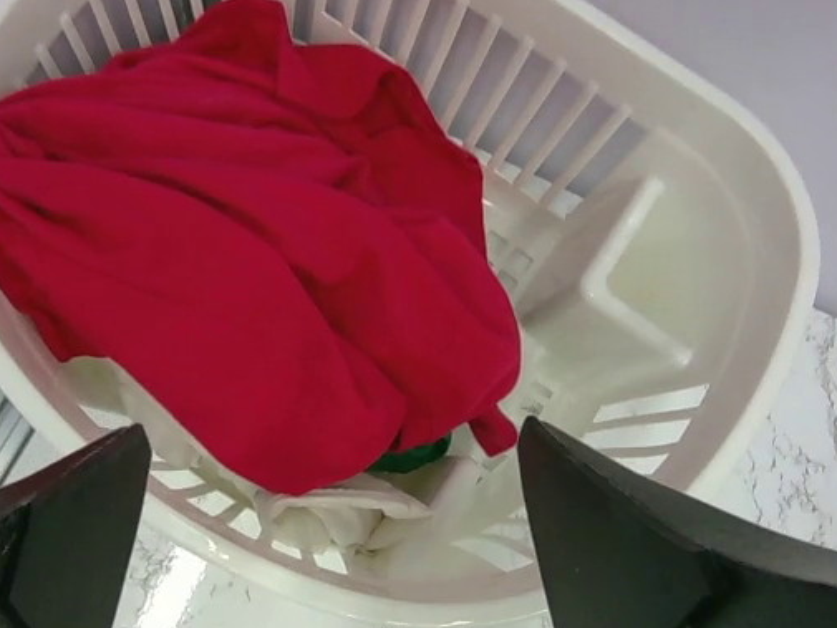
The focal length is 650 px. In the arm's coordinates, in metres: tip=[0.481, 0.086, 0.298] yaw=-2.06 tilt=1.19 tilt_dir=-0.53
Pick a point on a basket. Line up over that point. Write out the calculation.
Basket: at (726, 174)
Spot straight below the gripper: (297, 502)
Gap right in the picture ~ 0.222 m
Gap up in the picture ~ 0.169 m
Picture right, in the arm's axes = (cos(yaw), sin(yaw)) = (cos(-2.06), sin(-2.06)) = (-0.470, -0.883)
Picture up, in the arm's axes = (-sin(yaw), cos(yaw)) = (0.883, -0.470)
Move = gap right * picture right + gap up * picture up = 0.222 * (-0.470, -0.883) + 0.169 * (0.883, -0.470) = (0.045, -0.275) m
New position = tip + move = (0.481, 0.086) + (0.045, -0.275) = (0.526, -0.189) m
Distance to move = sqrt(0.045**2 + (-0.275)**2) = 0.279 m
Lined up to begin with (within 0.02 m)? 0.279 >= 0.02, so no
